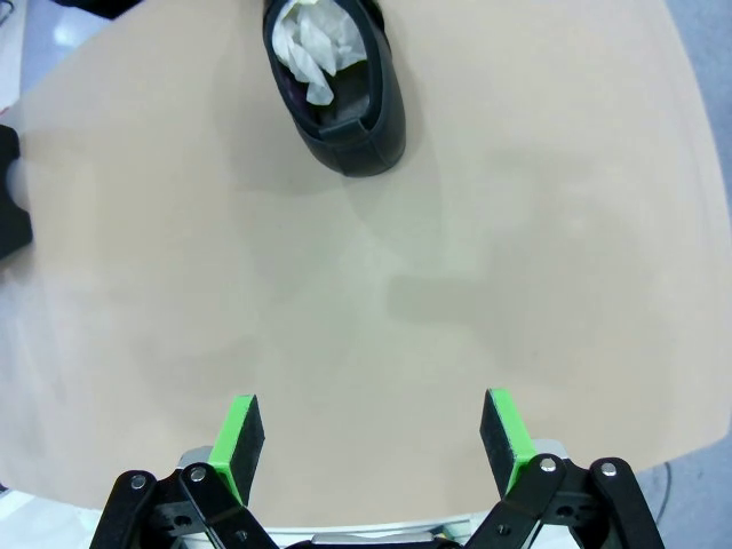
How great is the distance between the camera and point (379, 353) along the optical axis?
0.340 meters

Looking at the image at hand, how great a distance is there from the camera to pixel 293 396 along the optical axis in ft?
1.183

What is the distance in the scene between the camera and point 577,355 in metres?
0.311

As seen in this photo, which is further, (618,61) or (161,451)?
(161,451)

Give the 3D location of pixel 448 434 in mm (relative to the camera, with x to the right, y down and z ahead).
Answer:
(72, 131, 341)

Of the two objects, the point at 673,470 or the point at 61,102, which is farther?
the point at 673,470

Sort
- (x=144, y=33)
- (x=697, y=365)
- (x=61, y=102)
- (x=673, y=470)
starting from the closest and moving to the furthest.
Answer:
(x=697, y=365) < (x=144, y=33) < (x=61, y=102) < (x=673, y=470)

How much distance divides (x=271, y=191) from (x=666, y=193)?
334 millimetres

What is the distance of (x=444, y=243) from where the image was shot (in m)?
0.317

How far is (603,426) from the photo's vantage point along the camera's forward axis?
316mm

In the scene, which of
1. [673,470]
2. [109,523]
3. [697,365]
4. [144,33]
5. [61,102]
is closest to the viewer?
[109,523]

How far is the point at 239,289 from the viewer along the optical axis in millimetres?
354

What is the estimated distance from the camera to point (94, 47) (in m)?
0.345

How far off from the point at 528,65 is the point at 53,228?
0.523 metres

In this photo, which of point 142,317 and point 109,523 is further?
point 142,317

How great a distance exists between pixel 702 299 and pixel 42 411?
79.8 centimetres

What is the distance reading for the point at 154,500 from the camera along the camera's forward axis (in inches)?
2.99

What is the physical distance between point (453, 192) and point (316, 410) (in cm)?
22.0

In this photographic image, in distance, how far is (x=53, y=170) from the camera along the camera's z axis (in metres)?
0.378

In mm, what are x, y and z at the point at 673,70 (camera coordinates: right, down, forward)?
(269, -187, 255)

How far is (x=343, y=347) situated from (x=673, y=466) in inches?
19.89

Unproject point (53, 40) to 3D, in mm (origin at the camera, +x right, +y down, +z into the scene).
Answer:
(-525, -409, 459)

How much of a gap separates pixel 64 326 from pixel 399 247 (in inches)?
16.02
